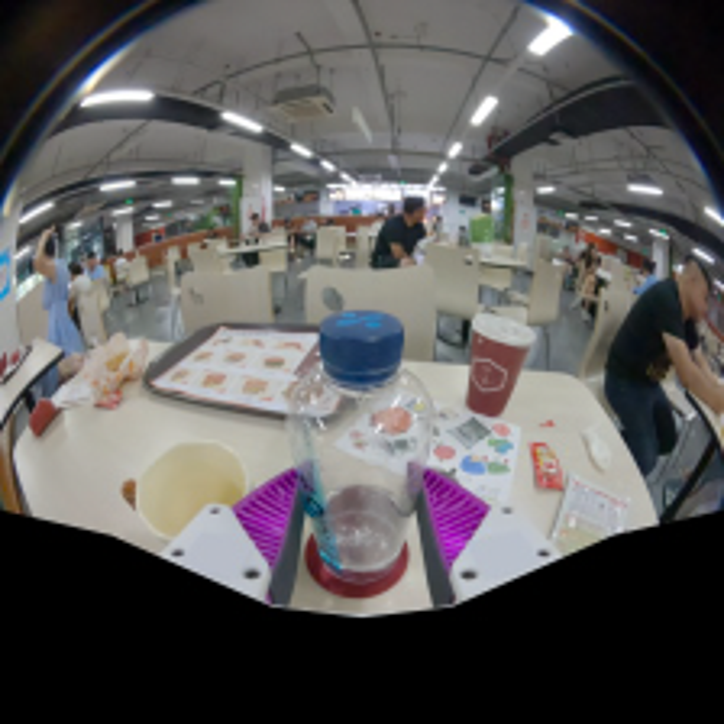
(1) Where in the image do you see a red paper cup, and how far from the camera (in centimetres)?
Solution: column 499, row 360, 32.6 centimetres
(2) For the log: distance between point column 392, row 467 and point column 276, row 467? (in centimetres)
Solution: That's roughly 24.7 centimetres.
(3) Out of point column 554, row 273 and the blue cap, which is closer in?
Solution: That would be the blue cap.
